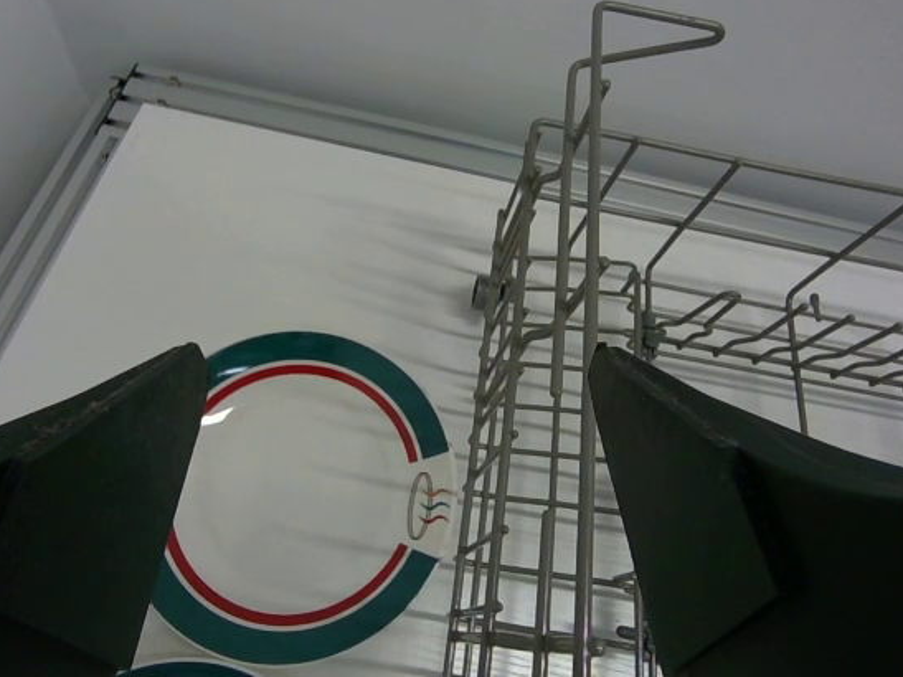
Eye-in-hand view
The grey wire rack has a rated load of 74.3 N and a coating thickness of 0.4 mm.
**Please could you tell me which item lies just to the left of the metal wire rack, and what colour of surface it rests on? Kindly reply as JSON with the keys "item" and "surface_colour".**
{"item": "plate", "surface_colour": "white"}

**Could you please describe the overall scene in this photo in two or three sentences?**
The photo looks down on a white surface holding a white plate with a dark green rim and a red ring, with the edge of another green-rimmed item at the bottom. A grey metal wire rack stands on the right. Two dark gripper fingers reach in from the left and right sides.

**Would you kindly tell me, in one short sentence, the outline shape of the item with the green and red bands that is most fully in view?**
It is round.

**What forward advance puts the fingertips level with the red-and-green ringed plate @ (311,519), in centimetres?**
6.3 cm

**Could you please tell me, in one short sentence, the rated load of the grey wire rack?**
The rated load of the grey wire rack is 74.3 N.

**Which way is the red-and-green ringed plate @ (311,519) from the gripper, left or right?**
left

